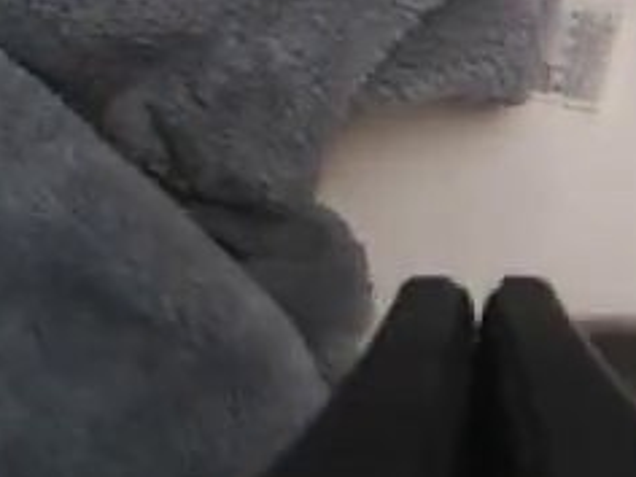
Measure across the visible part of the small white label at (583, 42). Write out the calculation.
Real size ≈ 2.7 cm
Opposite edges: (566, 104), (593, 8)
Size in the image = √((593 - 566)² + (104 - 8)²) = 100 px
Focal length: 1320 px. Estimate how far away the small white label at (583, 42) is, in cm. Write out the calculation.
Depth = focal length × real size / size in the image = 1320 × 2.7 / 100 = 35.6 cm
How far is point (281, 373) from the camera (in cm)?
27.4
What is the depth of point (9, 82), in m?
0.279
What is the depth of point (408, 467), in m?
0.082
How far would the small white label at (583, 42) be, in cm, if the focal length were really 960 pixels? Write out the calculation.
Depth = focal length × real size / size in the image = 960 × 2.7 / 100 = 25.9 cm
